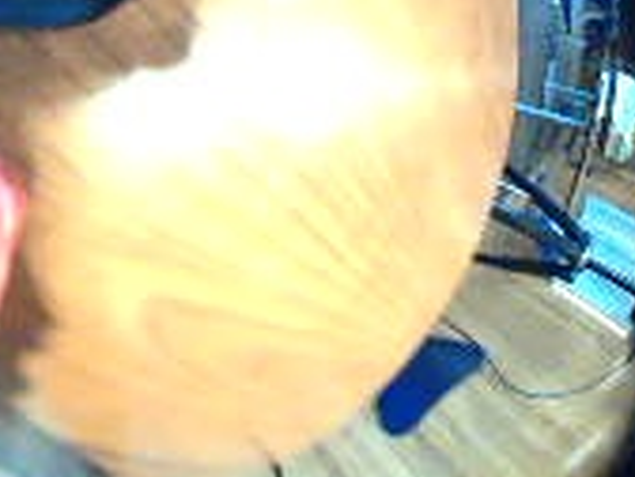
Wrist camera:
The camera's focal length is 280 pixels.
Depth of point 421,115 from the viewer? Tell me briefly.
In camera coordinates, point 421,115 has a depth of 3.7 inches.
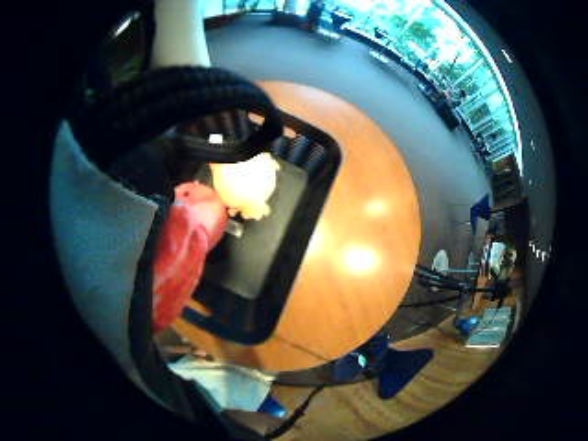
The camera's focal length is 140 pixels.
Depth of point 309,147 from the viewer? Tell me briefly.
In camera coordinates, point 309,147 has a depth of 10.7 inches.
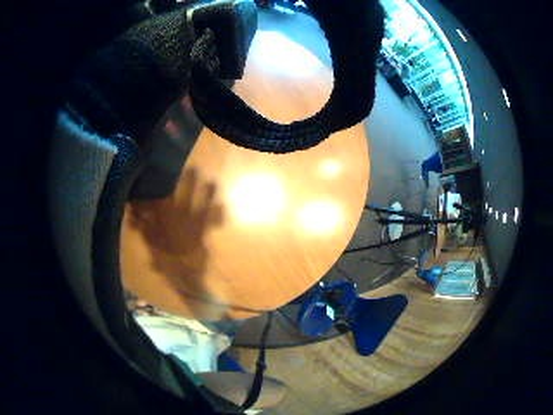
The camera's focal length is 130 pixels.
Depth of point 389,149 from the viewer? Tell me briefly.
In camera coordinates, point 389,149 has a depth of 52.8 inches.
